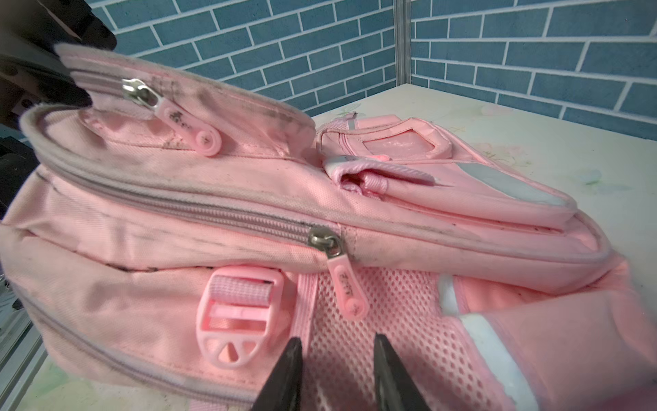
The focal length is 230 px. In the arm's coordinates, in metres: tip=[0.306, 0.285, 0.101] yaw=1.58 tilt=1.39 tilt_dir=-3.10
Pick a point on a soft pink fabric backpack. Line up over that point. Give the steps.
Soft pink fabric backpack: at (206, 228)
Spot straight below the gripper: (331, 347)
Gap right in the picture ≈ -0.057 m
Gap up in the picture ≈ 0.043 m
Picture right, in the arm's axes = (cos(yaw), sin(yaw)) = (cos(1.58), sin(1.58)) = (-0.009, 1.000)
Picture up, in the arm's axes = (-sin(yaw), cos(yaw)) = (-1.000, -0.009)
Move = gap right * picture right + gap up * picture up = -0.057 * (-0.009, 1.000) + 0.043 * (-1.000, -0.009) = (-0.042, -0.057) m
New position = tip + move = (0.306, 0.285) + (-0.042, -0.057) = (0.264, 0.228) m
Distance to move = sqrt((-0.042)^2 + (-0.057)^2) = 0.071 m
Lined up before moving (within 0.02 m)? 0.071 >= 0.02, so no
